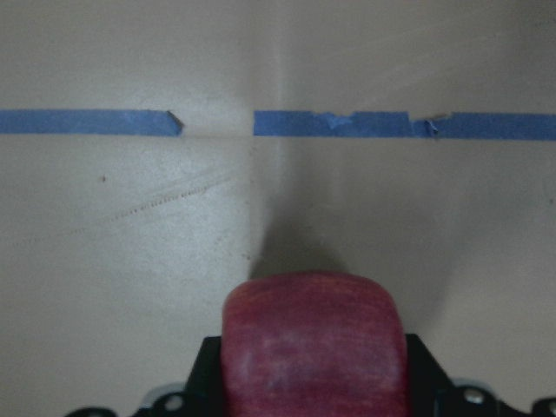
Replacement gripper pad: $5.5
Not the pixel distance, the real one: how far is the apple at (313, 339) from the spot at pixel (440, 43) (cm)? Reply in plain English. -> The distance is about 11.2 cm.
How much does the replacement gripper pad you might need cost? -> $5.5
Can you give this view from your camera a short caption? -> Gripped object above a taped surface
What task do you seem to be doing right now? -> I seem to be holding an object in my gripper above a flat surface, either moving it or setting it down.
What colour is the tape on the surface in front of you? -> Blue
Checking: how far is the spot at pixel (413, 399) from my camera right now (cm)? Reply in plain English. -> Somewhere near 13.2 cm.
